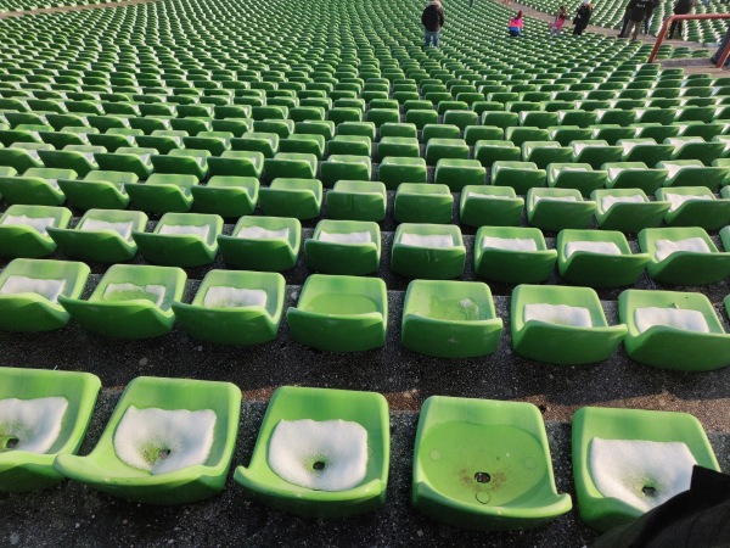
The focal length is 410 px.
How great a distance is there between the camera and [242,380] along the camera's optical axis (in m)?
2.35

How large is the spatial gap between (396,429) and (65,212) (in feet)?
10.4

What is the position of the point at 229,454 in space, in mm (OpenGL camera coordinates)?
(-566, -753, -1728)

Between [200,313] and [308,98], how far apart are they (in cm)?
528

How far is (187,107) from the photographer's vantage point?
226 inches

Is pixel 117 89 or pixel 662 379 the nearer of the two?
pixel 662 379

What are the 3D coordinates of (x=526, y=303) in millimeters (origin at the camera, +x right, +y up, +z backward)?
(991, -183, -2549)

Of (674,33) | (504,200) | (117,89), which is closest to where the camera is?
(504,200)

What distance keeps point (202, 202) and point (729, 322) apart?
157 inches

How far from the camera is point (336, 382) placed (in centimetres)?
234

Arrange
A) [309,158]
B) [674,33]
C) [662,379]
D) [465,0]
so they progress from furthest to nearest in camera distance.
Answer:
1. [465,0]
2. [674,33]
3. [309,158]
4. [662,379]

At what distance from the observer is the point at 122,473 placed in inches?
66.9

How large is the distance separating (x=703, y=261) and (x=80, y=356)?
389 cm

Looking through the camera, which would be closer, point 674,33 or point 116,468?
point 116,468

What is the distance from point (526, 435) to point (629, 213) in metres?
2.31

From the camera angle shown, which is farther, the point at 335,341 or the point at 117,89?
the point at 117,89

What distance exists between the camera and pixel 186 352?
2.49 m

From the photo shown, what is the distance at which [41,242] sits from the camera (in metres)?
3.05

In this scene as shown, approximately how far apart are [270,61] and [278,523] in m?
9.56

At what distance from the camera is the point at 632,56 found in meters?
9.38

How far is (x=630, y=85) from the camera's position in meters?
6.94

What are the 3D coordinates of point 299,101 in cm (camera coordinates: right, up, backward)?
(-98, 260, -627)

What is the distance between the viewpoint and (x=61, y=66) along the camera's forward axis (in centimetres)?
791
